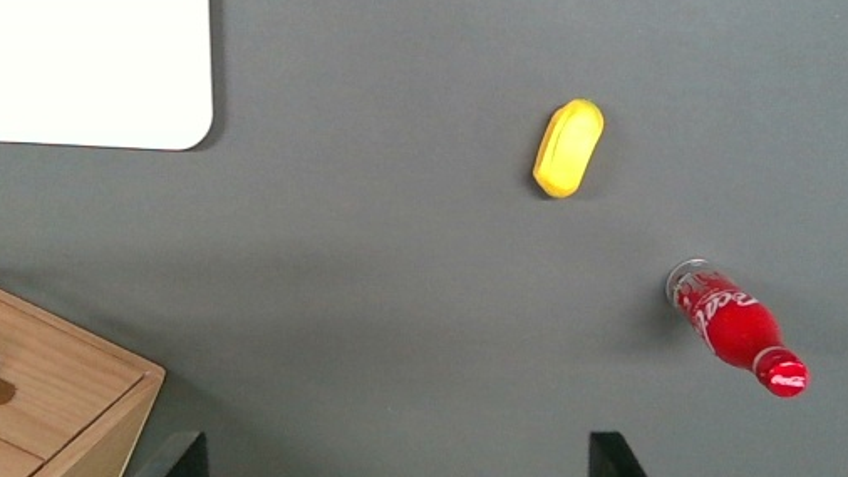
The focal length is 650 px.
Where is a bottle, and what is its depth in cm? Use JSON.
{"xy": [734, 323], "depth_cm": 46.6}
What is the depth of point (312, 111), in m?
0.566
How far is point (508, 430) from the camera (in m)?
0.629
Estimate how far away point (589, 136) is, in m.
0.521
